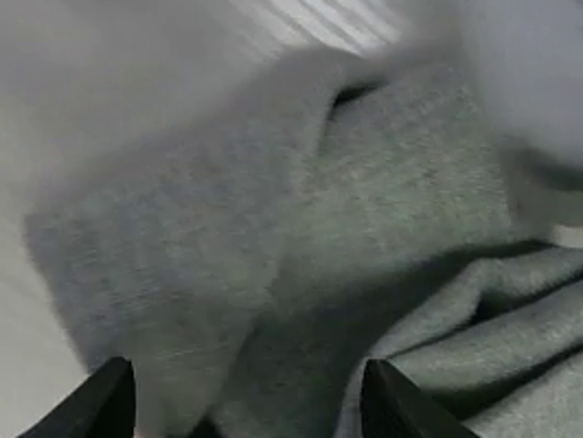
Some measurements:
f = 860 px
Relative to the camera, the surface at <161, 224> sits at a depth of 6.9 inches.
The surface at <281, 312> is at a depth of 7.3 inches.
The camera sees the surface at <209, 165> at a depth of 6.8 inches.
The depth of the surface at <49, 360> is 7.4 inches.
